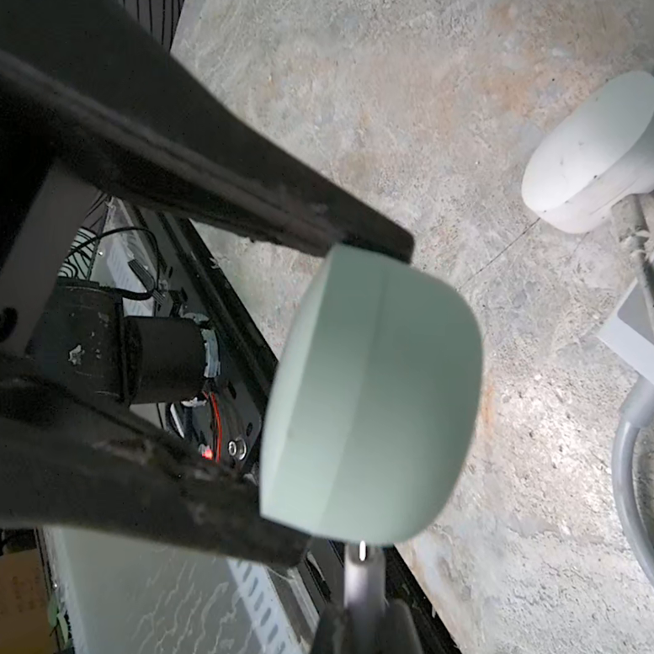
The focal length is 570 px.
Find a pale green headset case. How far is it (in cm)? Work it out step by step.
Pixel: (372, 406)
Endpoints: (330, 539), (419, 271)
Size in pixels = sqrt((419 - 330)^2 + (539 - 271)^2) = 282 px
Actual size: about 3.6 cm
Distance from the camera = focal length * actual size / size in pixels = 570 * 3.6 / 282 = 7.3 cm
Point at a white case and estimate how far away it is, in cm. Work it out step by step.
Pixel: (603, 162)
Endpoints: (568, 115), (639, 194)
Size in pixels = sqrt((639 - 568)^2 + (194 - 115)^2) = 106 px
Actual size: about 3.7 cm
Distance from the camera = focal length * actual size / size in pixels = 570 * 3.7 / 106 = 19.9 cm
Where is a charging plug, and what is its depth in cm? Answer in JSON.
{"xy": [359, 581], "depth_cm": 8.6}
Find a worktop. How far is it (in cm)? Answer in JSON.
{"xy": [406, 32], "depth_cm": 31.7}
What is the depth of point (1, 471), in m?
0.069
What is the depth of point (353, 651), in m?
0.083
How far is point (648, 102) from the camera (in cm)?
19.0
